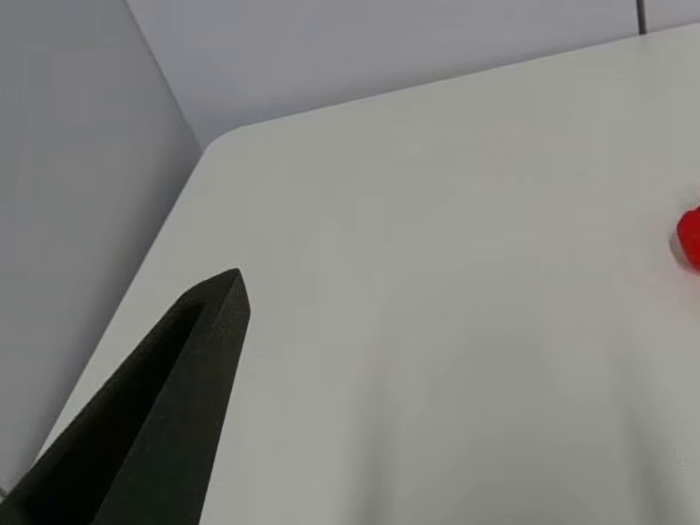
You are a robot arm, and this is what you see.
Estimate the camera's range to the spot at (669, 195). 39.2 cm
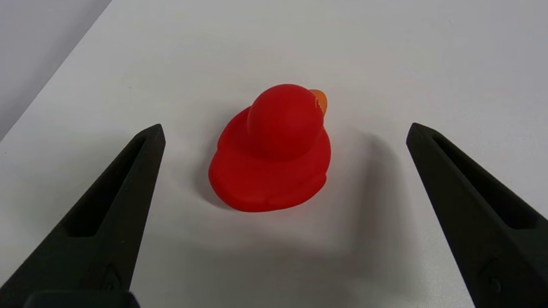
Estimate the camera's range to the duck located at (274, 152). 11.4 cm
